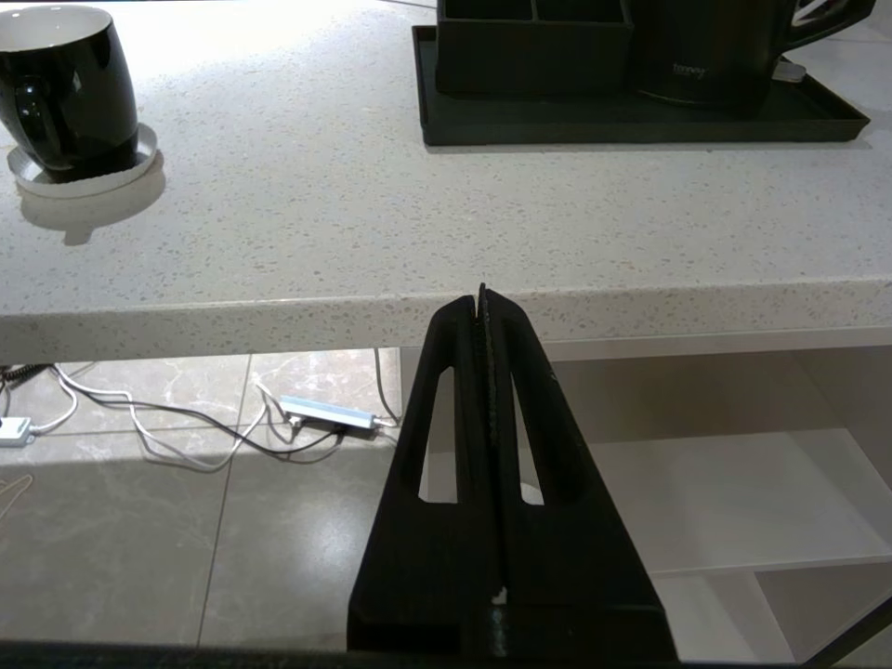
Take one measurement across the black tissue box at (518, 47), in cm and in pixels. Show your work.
Physical span ~ 15.8 cm
Endpoints: (438, 47), (628, 47)
Apparent span = 628 - 438 = 190 px
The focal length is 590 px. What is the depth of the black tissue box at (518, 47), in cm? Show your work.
Distance from the camera = focal length * physical span / apparent span = 590 * 15.8 / 190 = 49.1 cm
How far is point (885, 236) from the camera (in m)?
0.37
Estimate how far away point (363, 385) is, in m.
1.33
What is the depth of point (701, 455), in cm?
65.9
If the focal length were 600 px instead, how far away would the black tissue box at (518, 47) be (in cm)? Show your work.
Distance from the camera = focal length * physical span / apparent span = 600 * 15.8 / 190 = 49.9 cm
